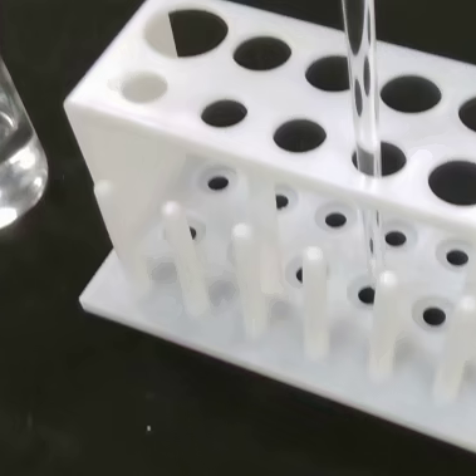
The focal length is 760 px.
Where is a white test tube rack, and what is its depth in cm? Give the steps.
Position in the image: (114, 155)
Endpoints: (329, 398), (454, 60)
Apparent span = sqrt((454 - 329)^2 + (398 - 60)^2) = 360 px
Actual span ≈ 13.3 cm
Depth = focal length * actual span / apparent span = 760 * 13.3 / 360 = 28.1 cm
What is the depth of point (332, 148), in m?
0.252
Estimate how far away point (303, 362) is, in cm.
30.3
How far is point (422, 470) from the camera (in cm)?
28.5
